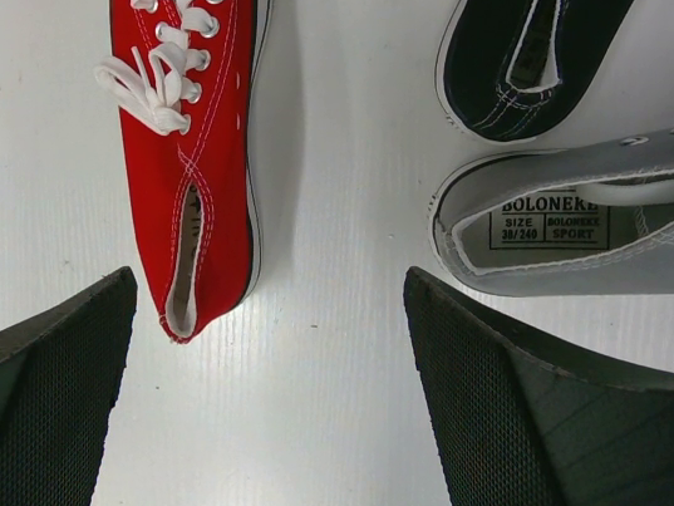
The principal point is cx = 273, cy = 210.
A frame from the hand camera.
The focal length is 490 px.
Estimate the camera-relative 3D coordinates of the grey sneaker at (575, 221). Units: meters. Axes: x right, y down, z forward.
Answer:
(0.136, 0.005, 0.219)
